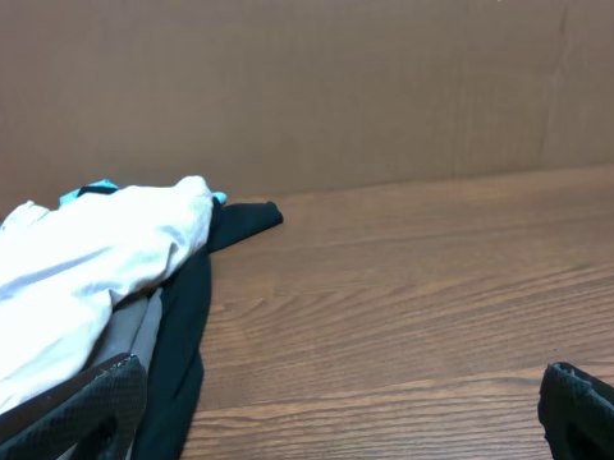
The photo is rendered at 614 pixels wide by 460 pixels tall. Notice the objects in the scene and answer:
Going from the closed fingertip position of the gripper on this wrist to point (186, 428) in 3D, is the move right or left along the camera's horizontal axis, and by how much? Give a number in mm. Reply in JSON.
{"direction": "left", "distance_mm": 88}

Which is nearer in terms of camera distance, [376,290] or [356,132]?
[376,290]

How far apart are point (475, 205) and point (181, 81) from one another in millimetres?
419

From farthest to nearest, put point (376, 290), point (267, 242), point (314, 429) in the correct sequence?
point (267, 242), point (376, 290), point (314, 429)

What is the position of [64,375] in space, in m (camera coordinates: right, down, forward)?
(-0.141, 0.085, 0.255)

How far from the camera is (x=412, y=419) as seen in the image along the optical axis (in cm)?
27.4

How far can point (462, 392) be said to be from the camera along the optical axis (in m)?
0.29

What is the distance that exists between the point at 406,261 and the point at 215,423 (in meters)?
0.25

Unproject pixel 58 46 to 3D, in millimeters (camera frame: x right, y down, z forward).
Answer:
(-299, -222, 529)

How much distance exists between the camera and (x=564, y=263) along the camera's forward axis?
1.328 feet

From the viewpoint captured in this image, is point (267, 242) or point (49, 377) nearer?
point (49, 377)

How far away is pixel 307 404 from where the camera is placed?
295mm

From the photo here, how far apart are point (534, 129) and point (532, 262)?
29.0 cm

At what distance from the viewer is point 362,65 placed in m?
0.55

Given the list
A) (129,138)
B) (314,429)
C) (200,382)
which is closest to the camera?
(314,429)

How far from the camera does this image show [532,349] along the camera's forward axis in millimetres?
313

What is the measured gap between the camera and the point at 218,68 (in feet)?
1.79

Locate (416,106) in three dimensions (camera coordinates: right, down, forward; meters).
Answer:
(0.156, -0.176, 0.579)

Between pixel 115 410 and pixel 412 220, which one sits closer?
pixel 115 410

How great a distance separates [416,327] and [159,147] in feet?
1.42

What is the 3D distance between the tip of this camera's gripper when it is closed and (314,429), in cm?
20.8

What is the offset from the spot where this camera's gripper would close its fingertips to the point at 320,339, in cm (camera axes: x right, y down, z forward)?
(0.4, 5.9, 25.8)

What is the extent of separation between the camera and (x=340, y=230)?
0.52m

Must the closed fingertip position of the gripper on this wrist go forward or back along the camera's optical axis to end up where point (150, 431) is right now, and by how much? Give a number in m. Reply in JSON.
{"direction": "forward", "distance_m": 0.168}

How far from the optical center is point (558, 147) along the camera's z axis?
619 millimetres

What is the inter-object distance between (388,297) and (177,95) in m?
0.38

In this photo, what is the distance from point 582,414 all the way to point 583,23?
653 mm
